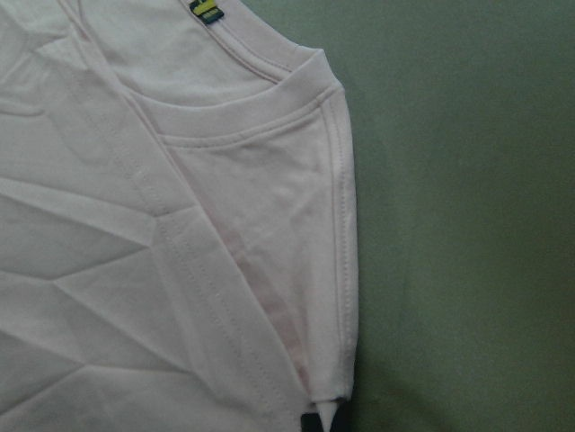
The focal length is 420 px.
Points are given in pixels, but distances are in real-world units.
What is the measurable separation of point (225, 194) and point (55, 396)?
4.31 inches

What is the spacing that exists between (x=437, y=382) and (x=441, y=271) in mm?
45

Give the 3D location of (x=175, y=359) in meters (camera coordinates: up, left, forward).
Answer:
(-0.060, 0.047, 0.172)

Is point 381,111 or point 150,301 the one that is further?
point 381,111

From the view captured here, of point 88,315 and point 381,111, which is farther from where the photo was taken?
point 381,111

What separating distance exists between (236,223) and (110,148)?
71mm

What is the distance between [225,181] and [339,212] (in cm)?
5.4

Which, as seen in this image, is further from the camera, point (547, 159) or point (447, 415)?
point (547, 159)

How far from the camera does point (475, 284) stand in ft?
0.582

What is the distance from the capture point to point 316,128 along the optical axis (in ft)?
0.643

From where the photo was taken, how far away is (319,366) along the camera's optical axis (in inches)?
6.57

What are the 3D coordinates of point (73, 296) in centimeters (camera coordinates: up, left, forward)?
(-3.6, 9.4, 18.0)

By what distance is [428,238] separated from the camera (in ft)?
0.601

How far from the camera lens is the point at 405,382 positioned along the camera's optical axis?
169mm

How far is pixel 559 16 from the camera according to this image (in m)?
0.208

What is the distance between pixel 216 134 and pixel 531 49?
160mm

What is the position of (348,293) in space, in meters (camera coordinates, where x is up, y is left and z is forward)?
(-0.034, -0.025, 0.176)

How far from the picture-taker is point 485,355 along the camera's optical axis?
0.170m

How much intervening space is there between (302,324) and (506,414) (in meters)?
0.088

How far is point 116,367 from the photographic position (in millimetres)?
172

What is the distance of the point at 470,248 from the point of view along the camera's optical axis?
181 mm
